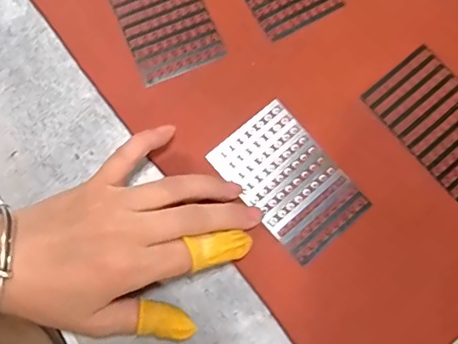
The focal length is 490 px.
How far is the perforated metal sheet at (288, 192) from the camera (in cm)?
29.4
